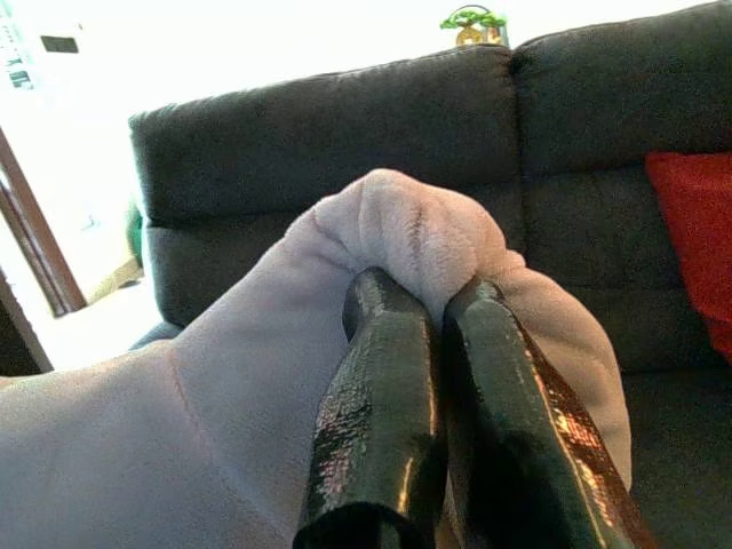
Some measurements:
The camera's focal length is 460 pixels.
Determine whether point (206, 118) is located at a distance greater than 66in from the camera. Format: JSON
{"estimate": false}
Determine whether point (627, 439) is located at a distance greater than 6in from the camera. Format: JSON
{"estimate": false}
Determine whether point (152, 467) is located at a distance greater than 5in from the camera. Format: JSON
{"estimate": false}
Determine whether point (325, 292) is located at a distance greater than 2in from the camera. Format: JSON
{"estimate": true}
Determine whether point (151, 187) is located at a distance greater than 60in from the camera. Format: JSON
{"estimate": false}
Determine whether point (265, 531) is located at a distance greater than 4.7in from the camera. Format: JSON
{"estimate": false}
